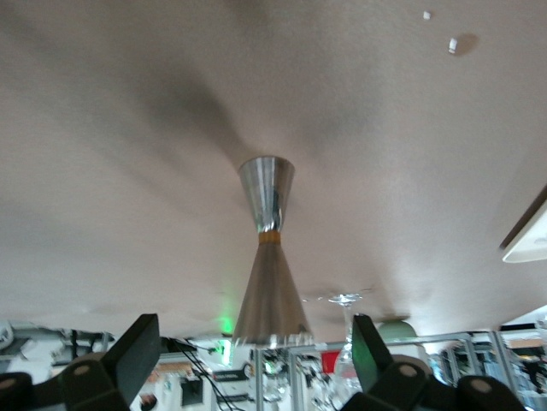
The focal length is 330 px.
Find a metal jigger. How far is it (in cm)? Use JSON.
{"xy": [269, 258], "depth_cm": 20.0}
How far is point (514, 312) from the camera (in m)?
1.029
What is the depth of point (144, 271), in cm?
43.4
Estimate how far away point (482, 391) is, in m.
0.093
